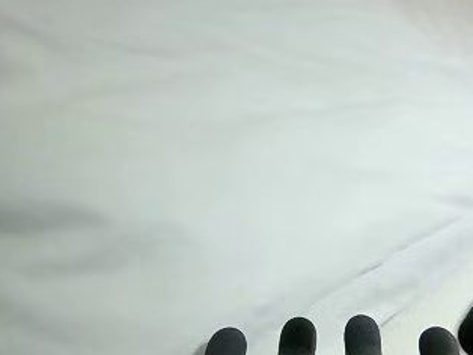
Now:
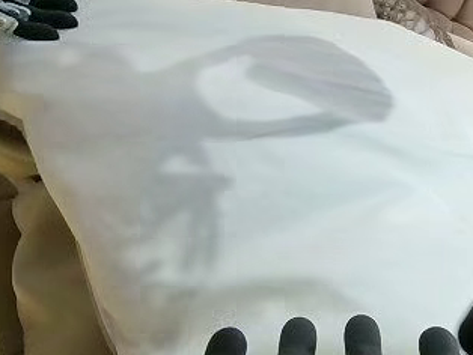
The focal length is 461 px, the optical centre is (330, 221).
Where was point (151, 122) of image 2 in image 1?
out of view
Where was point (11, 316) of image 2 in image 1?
out of view
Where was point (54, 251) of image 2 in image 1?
out of view
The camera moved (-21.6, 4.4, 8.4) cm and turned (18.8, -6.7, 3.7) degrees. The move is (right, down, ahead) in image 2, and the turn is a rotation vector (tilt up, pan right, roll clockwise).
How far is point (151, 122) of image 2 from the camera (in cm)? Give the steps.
Same point in image 1: out of view, so can't triangulate
Depth by eye ≈ 30.7 cm
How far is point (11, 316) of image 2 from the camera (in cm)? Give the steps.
Same point in image 1: out of view, so can't triangulate
Depth by eye ≈ 41.6 cm
